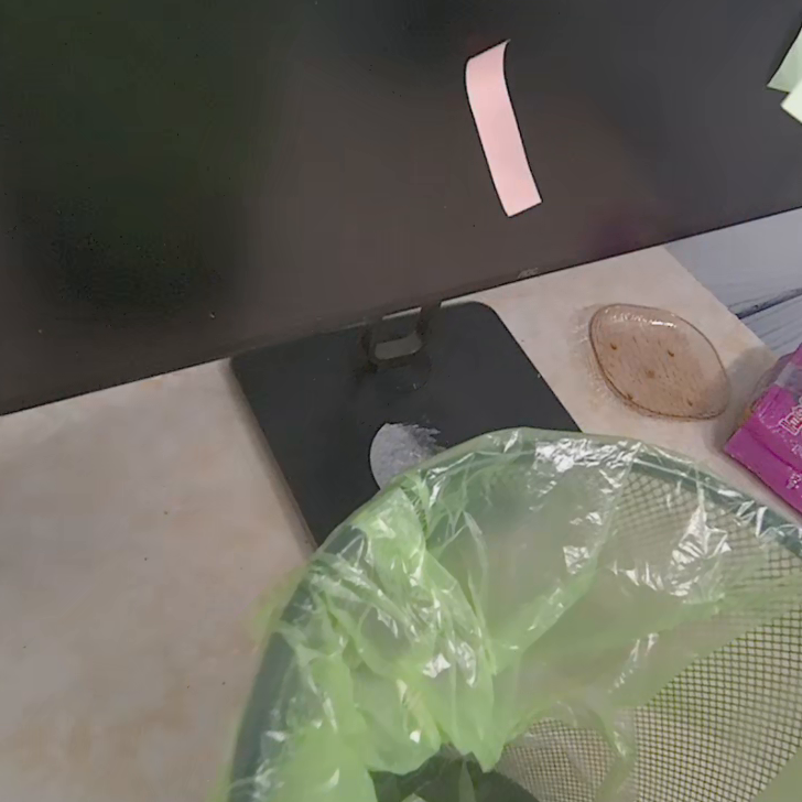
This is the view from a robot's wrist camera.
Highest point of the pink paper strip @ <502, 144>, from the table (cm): 29.5
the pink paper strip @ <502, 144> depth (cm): 35.3
